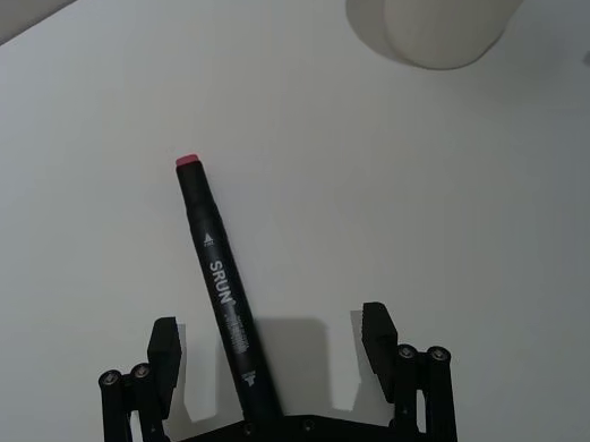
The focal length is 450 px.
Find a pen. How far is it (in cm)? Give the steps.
Location: (217, 274)
Edges: (209, 293), (241, 284)
Apparent size = √((241 - 209)² + (293 - 284)²) = 33 px
Real size ≈ 1.4 cm
Depth = focal length · real size / apparent size = 450 · 1.4 / 33 = 19.1 cm
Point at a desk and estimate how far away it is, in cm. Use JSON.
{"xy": [60, 251], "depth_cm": 21.1}
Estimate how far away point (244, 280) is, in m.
0.197
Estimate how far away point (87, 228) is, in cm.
21.5
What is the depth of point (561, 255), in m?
0.199
